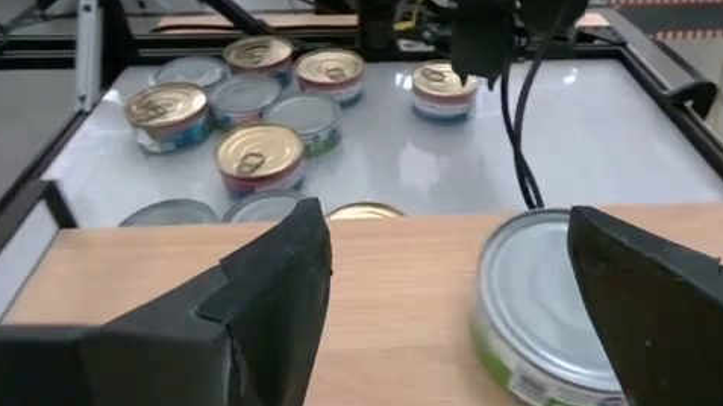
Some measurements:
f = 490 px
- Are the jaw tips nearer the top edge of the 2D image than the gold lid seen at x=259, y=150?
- No.
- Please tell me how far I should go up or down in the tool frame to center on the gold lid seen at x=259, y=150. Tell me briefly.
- The gripper should go 12.6 cm down.
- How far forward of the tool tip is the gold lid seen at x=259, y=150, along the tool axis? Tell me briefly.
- About 35.9 cm along the axis.
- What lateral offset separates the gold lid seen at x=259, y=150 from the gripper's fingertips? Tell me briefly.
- It comes to 16.0 cm to the left.
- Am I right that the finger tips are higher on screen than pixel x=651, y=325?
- Yes.
